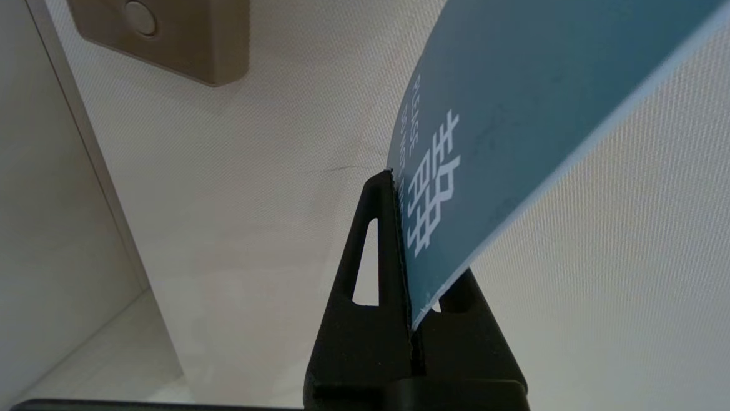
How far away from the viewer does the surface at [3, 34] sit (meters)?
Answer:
0.454 m
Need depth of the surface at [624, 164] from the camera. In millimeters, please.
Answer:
147 mm
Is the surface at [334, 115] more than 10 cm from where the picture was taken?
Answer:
yes
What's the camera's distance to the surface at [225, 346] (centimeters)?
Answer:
43.3 cm
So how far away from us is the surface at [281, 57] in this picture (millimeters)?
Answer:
166 mm
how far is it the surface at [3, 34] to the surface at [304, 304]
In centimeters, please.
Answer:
48.9 cm
